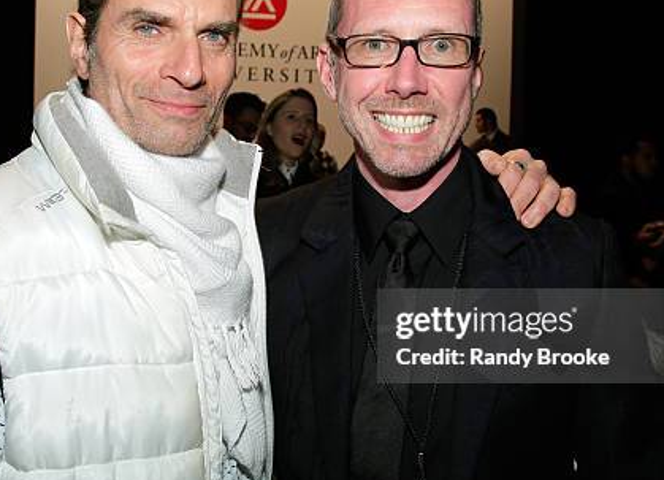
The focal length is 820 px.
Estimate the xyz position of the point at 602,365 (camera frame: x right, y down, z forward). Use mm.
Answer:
(545, 252, 1698)

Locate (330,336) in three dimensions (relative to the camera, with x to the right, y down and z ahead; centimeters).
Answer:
(0, 20, 174)

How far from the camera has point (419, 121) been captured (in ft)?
5.76

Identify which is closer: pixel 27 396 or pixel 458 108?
pixel 27 396

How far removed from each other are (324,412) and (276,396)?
5.9 inches

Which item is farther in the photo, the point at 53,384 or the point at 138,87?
the point at 138,87

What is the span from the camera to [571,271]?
1713 mm

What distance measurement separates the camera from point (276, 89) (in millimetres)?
5919

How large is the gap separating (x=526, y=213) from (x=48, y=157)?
101 centimetres

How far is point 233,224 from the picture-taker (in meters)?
1.82

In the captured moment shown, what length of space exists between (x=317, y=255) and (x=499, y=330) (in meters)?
0.42

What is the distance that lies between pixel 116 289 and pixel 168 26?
0.55 meters

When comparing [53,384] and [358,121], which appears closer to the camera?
[53,384]

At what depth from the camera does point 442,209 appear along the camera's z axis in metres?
1.82

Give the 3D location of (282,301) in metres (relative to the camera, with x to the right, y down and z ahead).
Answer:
(-0.11, 0.14, 1.82)

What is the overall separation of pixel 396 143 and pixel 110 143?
1.96 feet

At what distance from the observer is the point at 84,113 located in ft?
5.26

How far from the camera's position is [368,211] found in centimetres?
185

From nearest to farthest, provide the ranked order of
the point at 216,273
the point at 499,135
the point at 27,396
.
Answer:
the point at 27,396 < the point at 216,273 < the point at 499,135

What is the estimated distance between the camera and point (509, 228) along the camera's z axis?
5.81 ft

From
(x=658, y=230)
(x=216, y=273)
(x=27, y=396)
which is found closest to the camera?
(x=27, y=396)

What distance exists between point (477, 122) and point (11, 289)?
5.87 meters

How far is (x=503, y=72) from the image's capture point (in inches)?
255
